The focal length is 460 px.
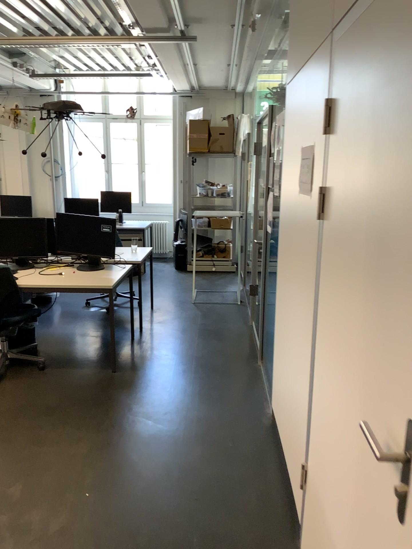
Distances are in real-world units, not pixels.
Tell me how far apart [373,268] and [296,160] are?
4.49 ft

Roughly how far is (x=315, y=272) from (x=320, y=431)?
1.95 ft

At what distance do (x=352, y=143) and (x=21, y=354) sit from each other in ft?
11.0

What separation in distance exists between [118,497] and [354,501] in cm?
142

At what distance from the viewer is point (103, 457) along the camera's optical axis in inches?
102

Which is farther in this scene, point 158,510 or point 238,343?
point 238,343

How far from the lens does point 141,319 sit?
195 inches

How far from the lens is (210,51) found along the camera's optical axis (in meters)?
4.82

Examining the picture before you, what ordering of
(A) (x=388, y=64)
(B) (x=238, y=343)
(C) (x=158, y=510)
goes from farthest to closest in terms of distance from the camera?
1. (B) (x=238, y=343)
2. (C) (x=158, y=510)
3. (A) (x=388, y=64)

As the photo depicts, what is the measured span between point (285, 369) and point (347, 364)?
1.22 meters

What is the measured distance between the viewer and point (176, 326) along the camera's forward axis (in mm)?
4781

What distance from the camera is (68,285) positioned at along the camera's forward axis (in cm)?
359

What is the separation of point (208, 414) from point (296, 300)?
1.26m

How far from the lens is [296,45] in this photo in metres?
2.35

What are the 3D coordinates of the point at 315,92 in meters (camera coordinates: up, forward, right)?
(0.70, 1.81, 0.44)

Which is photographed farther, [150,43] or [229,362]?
[150,43]

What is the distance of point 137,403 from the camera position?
319 cm

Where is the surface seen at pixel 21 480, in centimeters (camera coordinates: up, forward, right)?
(-110, 237, -95)

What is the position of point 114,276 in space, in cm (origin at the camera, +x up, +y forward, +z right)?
(-7, 385, -77)

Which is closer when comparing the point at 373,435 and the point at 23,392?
the point at 373,435

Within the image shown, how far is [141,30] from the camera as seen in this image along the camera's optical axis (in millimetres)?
4188

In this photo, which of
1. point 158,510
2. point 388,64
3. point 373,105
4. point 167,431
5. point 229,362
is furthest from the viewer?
point 229,362

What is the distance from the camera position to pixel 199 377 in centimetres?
361
